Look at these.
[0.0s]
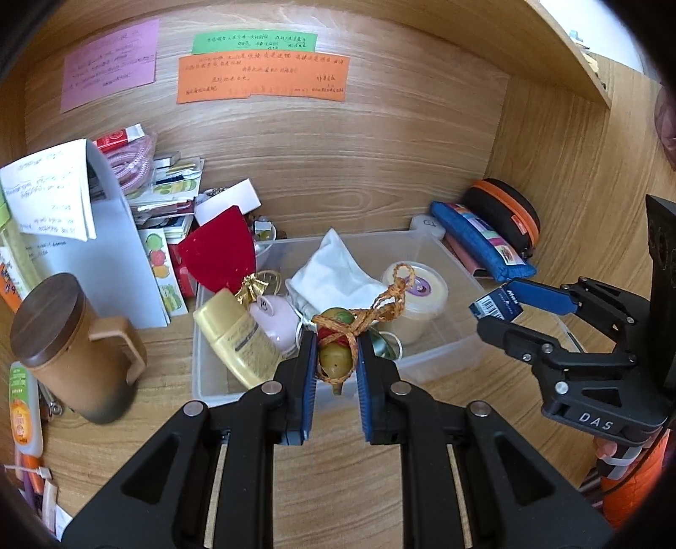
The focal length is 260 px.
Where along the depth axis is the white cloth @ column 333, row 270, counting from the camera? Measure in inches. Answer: I'd say 9.2 inches.
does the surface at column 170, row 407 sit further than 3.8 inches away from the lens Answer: yes
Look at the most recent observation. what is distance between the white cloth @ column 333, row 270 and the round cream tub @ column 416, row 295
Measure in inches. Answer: I get 3.1 inches.
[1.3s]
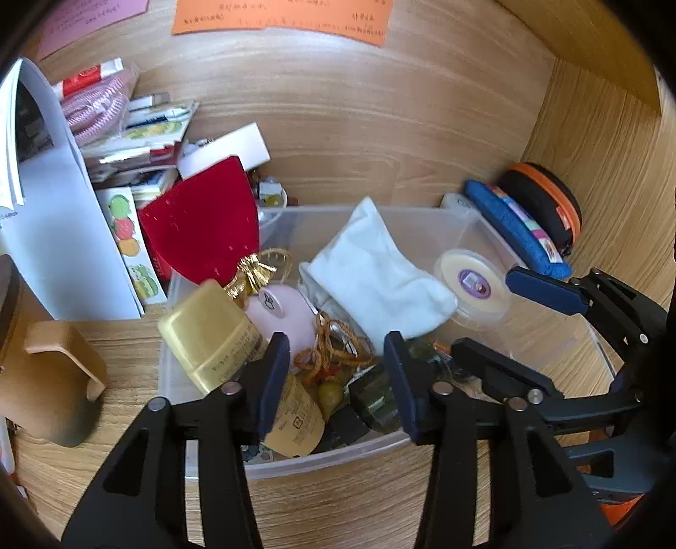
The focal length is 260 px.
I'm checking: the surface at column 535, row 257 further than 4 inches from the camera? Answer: yes
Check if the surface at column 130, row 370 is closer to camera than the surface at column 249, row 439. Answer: no
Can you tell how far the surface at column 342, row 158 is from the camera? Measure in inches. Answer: It's about 10.9 inches away.
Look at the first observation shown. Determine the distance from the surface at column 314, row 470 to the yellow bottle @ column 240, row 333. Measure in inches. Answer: Straight line: 4.7 inches.
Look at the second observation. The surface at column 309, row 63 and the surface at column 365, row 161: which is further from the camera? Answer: I'd go with the surface at column 365, row 161.
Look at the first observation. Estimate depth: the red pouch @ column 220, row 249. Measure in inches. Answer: Looks like 8.0 inches.
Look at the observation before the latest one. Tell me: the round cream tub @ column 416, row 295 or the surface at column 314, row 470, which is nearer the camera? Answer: It looks like the surface at column 314, row 470 is nearer.
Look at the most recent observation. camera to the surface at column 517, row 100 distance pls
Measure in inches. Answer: Around 10.3 inches.
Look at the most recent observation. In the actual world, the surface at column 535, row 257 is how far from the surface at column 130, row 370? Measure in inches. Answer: roughly 16.8 inches
